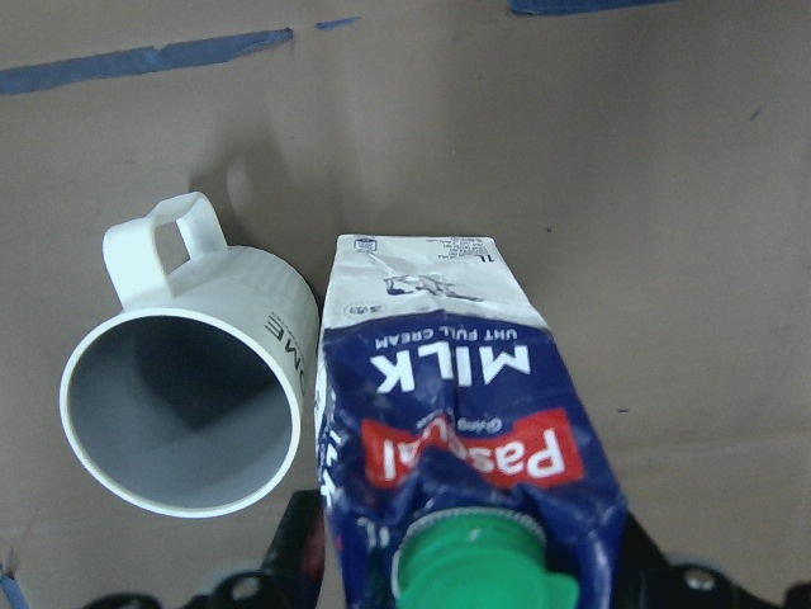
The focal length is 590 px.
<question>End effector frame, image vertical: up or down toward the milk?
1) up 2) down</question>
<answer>1) up</answer>
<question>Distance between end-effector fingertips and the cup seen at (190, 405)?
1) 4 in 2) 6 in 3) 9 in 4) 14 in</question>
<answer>2) 6 in</answer>
